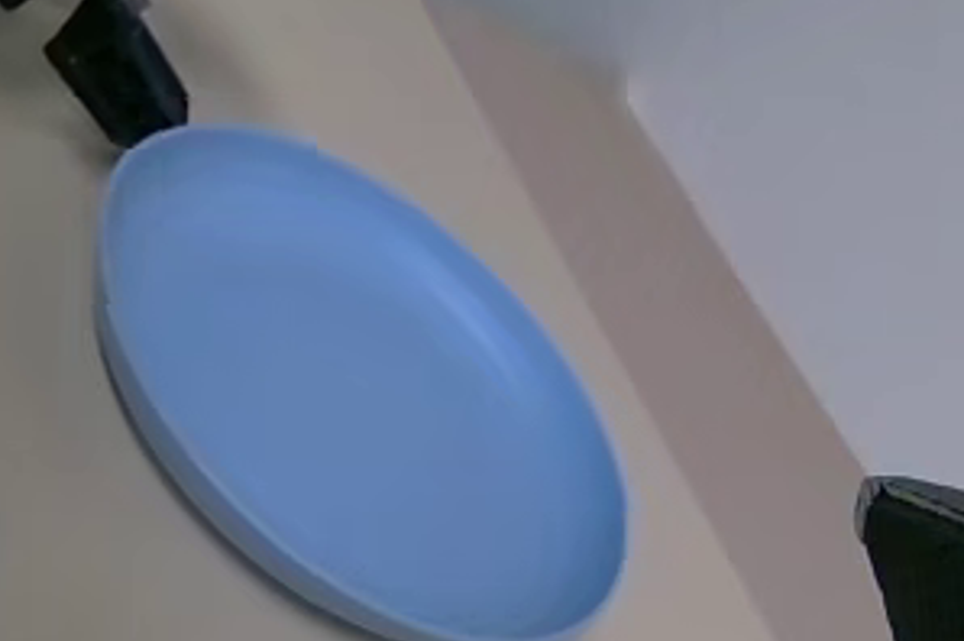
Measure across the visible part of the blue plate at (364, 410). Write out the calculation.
Real size ~ 19.1 cm
Edge pixels: (119, 165), (581, 627)
Size in the image = sqrt((581 - 119)**2 + (627 - 165)**2) = 653 px
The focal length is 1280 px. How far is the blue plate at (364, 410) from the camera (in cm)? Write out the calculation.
Distance from the camera = focal length * real size / size in the image = 1280 * 19.1 / 653 = 37.4 cm
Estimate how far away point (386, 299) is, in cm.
44.3
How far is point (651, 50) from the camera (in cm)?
79.4
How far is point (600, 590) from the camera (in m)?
0.390
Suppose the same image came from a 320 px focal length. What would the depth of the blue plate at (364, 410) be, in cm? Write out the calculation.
Distance from the camera = focal length * real size / size in the image = 320 * 19.1 / 653 = 9.4 cm
